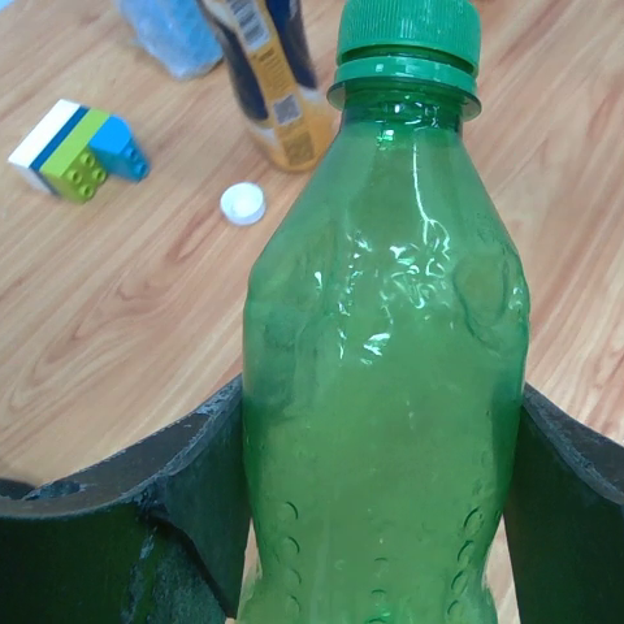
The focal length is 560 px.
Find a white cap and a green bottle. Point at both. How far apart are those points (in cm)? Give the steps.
White cap: pixel (242, 198), depth ≈ 40.2 cm
Green bottle: pixel (388, 302), depth ≈ 9.6 cm
Gap in the image plane ≈ 13.3 cm
Depth gap = 40.2 - 9.6 = 30.6 cm
Total distance = sqrt(gap in the image plane^2 + depth gap^2) = sqrt(13.3^2 + 30.6^2) = 33.4 cm
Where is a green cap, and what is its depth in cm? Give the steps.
Pixel: (395, 29)
Opposite edges: (337, 50), (479, 52)
Span in the image = sqrt((479 - 337)^2 + (52 - 50)^2) = 142 px
Physical span ≈ 2.7 cm
Distance = focal length * physical span / span in the image = 560 * 2.7 / 142 = 10.6 cm
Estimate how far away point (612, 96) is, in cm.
44.3
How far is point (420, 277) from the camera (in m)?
0.097
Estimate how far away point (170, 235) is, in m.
0.403
